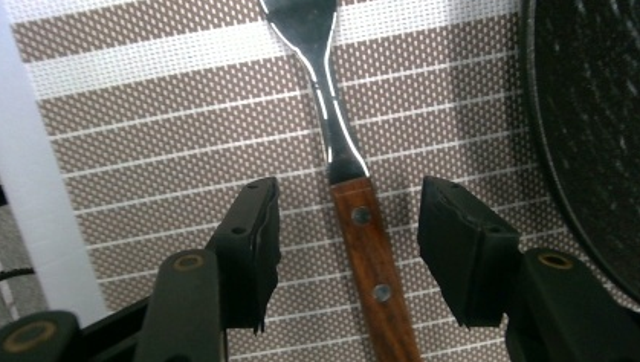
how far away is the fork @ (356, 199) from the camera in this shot 10.0cm
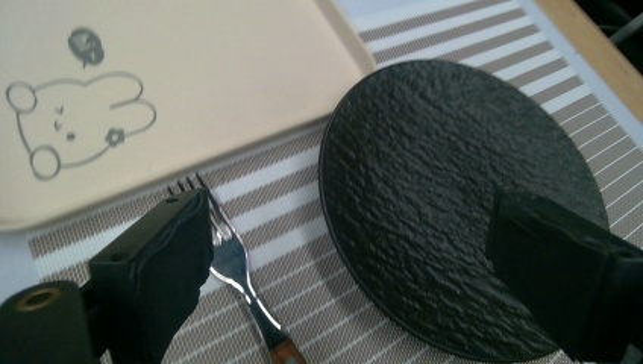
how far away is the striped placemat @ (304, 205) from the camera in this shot 21.3cm
